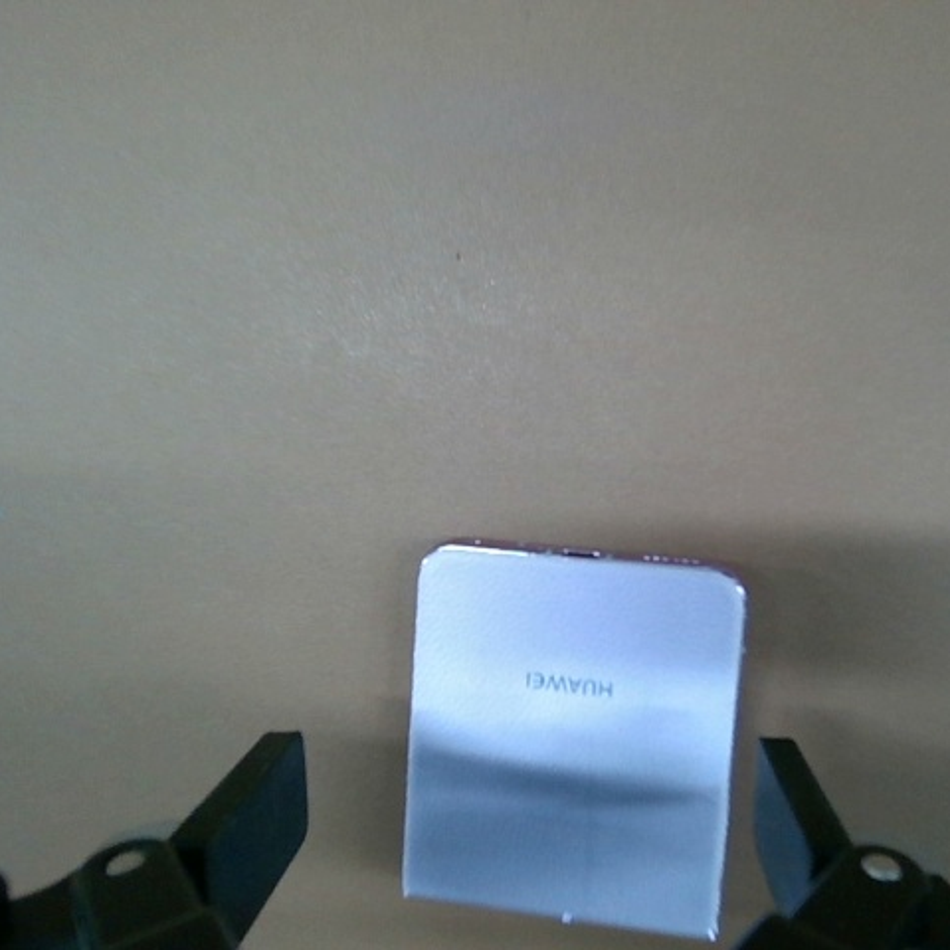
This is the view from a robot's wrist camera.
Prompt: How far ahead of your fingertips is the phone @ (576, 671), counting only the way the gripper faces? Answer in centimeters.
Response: 1.1 cm

